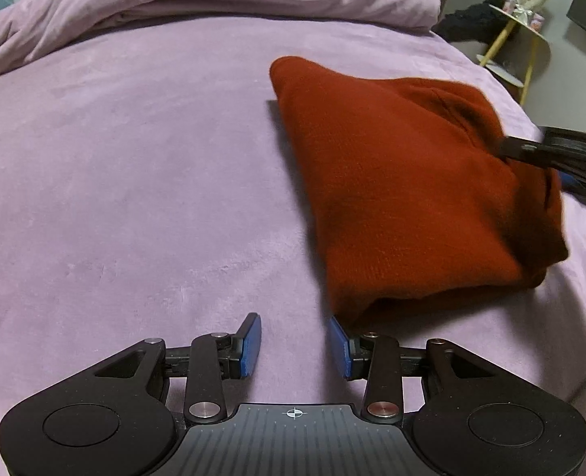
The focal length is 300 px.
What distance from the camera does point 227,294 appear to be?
6.58 inches

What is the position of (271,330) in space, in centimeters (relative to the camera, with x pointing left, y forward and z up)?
(1.1, 15.5, -4.9)

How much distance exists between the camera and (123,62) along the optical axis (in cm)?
35.6

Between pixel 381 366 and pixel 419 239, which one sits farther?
pixel 419 239

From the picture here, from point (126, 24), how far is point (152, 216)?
613 millimetres

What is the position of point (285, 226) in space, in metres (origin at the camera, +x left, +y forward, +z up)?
(0.005, 0.202, 0.008)

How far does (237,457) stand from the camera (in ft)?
0.15

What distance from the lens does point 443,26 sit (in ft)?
5.00

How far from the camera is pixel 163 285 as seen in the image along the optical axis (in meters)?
0.17

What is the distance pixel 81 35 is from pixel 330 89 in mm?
664

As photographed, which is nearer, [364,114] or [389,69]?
[364,114]

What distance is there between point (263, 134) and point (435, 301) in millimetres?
201

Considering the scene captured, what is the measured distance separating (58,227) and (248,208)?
0.15 metres

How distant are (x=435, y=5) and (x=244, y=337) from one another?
33.43 inches

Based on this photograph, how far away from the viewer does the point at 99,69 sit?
0.34m

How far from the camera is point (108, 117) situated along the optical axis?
269 mm

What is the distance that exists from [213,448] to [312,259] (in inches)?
5.66

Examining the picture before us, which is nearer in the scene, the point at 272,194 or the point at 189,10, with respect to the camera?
the point at 272,194

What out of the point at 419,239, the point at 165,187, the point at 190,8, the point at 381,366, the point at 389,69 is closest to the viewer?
the point at 381,366

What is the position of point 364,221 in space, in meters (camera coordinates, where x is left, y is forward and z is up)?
(-0.034, 0.142, 0.008)

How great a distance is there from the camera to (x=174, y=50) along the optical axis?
379 mm

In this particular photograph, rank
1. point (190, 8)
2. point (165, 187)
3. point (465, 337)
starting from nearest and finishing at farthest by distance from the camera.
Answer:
1. point (465, 337)
2. point (165, 187)
3. point (190, 8)

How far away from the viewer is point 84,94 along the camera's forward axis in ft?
0.98
